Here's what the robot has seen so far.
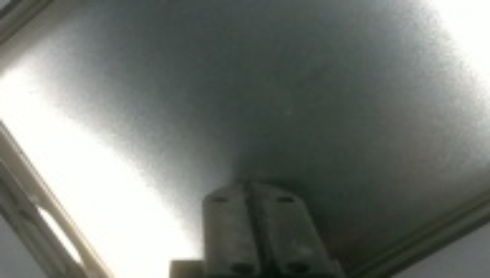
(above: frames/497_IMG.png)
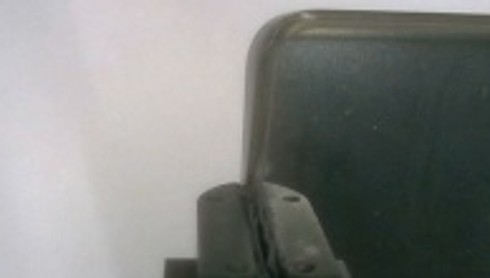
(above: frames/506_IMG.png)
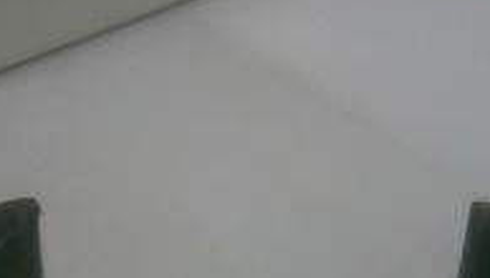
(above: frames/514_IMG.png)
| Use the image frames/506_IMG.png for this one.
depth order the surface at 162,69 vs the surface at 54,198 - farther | the surface at 162,69 |
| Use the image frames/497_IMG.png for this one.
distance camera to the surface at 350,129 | 11 cm |
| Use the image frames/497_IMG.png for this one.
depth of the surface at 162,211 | 11 cm |
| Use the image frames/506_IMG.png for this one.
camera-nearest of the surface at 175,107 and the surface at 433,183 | the surface at 433,183 |
